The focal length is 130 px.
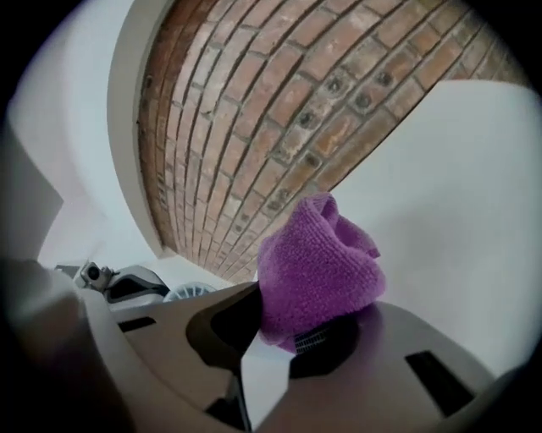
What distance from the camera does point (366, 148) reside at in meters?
0.226

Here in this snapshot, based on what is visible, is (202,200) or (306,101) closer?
(306,101)

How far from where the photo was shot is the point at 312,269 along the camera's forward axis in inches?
2.71

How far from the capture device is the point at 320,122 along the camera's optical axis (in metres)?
0.221

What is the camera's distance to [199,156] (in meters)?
0.336

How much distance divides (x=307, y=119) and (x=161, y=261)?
4.701 feet

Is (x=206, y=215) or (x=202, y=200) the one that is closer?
(x=202, y=200)

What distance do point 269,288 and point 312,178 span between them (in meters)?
0.289

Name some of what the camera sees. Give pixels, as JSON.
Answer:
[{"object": "cloth", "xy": [320, 264]}, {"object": "fan", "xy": [190, 291]}]

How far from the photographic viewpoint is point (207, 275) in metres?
1.060

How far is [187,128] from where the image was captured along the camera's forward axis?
28.3 centimetres

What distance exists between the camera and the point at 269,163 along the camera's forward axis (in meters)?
0.309

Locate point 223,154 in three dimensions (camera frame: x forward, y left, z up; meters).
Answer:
(0.318, 0.138, 0.178)

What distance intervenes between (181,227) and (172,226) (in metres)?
0.109

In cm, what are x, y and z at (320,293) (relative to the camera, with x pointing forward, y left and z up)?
(6.5, -2.6, -4.3)

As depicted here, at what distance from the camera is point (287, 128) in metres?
0.247

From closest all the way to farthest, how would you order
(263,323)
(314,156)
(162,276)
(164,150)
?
(263,323) → (314,156) → (164,150) → (162,276)

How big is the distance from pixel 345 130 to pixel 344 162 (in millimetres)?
72
